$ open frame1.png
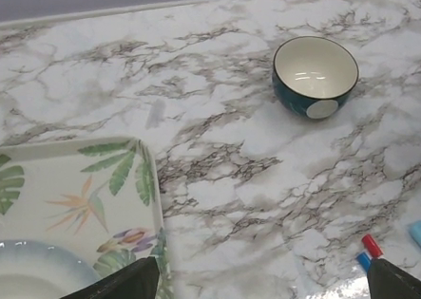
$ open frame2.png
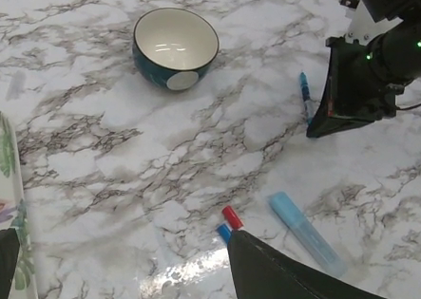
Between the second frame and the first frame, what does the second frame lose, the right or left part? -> left
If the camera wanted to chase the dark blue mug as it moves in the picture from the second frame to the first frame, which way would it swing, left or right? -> right
